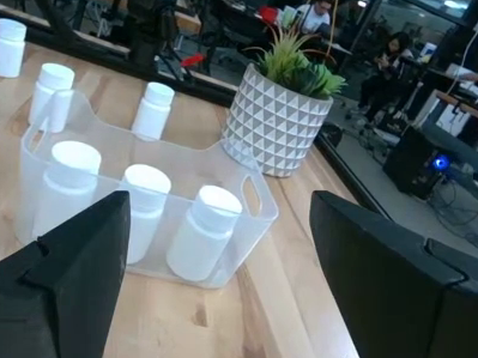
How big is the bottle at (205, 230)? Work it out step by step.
Physical size ≈ 7.8 cm
Opposite edges: (182, 278), (226, 190)
Size in the image = √((226 − 182)² + (278 − 190)²) = 98 px
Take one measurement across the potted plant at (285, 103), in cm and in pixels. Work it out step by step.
Physical size ≈ 12.3 cm
Opposite edges: (243, 80), (322, 123)
Size in the image = √((322 − 243)² + (123 − 80)²) = 90 px
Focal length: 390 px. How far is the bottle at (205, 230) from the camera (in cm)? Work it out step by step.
Distance from the camera = focal length × physical size / size in the image = 390 × 7.8 / 98 = 31.0 cm
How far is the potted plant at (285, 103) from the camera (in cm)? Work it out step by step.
Distance from the camera = focal length × physical size / size in the image = 390 × 12.3 / 90 = 53.3 cm
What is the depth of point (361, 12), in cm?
425.8
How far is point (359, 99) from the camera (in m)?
4.067
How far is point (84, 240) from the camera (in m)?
0.074
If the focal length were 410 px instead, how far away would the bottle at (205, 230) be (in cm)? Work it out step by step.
Distance from the camera = focal length × physical size / size in the image = 410 × 7.8 / 98 = 32.6 cm
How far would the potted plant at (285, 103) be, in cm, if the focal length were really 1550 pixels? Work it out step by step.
Distance from the camera = focal length × physical size / size in the image = 1550 × 12.3 / 90 = 211.8 cm
